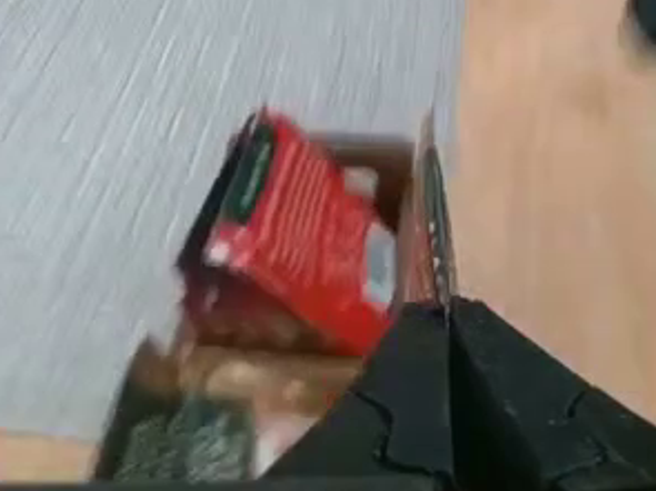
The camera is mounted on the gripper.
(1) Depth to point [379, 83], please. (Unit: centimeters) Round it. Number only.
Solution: 36
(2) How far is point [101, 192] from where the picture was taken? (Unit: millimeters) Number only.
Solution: 333
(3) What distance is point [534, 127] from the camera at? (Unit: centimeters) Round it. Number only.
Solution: 34
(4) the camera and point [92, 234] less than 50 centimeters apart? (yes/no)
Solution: yes
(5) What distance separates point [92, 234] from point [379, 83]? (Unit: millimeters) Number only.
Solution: 155
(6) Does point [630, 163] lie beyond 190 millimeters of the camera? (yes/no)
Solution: yes
